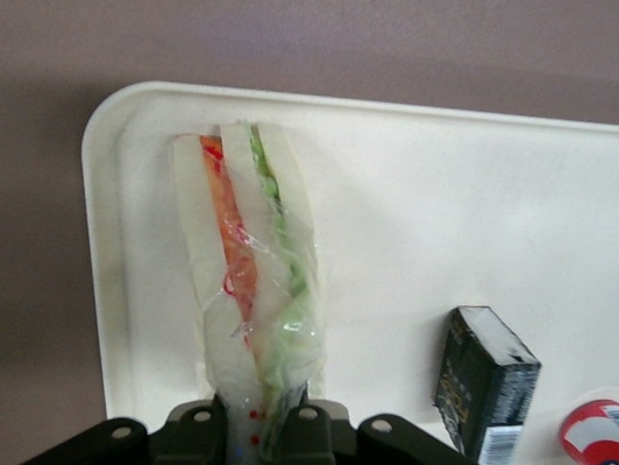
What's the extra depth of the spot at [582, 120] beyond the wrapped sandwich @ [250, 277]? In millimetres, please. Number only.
90
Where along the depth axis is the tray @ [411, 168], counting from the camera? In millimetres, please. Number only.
225
